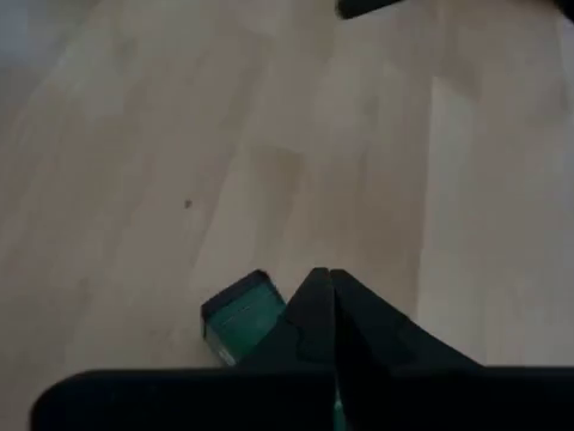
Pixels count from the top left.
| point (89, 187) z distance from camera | 21.9 cm. |
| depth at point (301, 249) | 22.6 cm. |
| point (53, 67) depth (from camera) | 25.0 cm. |
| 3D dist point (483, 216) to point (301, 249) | 13.3 cm. |
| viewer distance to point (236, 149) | 24.8 cm. |
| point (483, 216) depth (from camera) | 26.1 cm. |
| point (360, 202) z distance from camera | 24.7 cm. |
